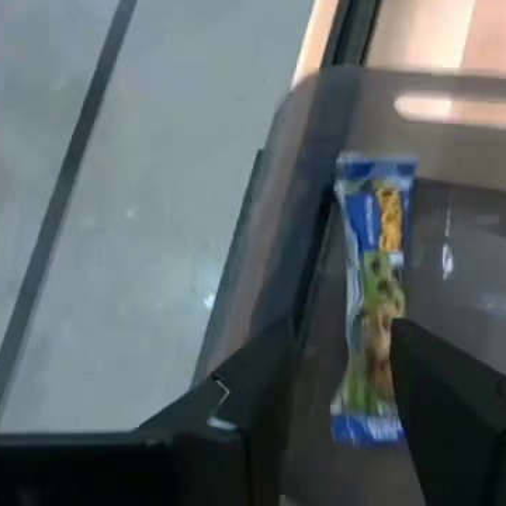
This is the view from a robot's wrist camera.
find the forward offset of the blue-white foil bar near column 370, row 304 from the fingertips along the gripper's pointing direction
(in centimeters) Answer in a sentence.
Ignoring sideways offset, the blue-white foil bar near column 370, row 304 is ahead of the fingertips along the tool axis by 9.0 cm.
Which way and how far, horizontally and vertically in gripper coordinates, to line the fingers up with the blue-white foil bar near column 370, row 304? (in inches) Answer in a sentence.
The alignment correction needed for the blue-white foil bar near column 370, row 304 in gripper coordinates is 0.8 in right and 1.4 in down.
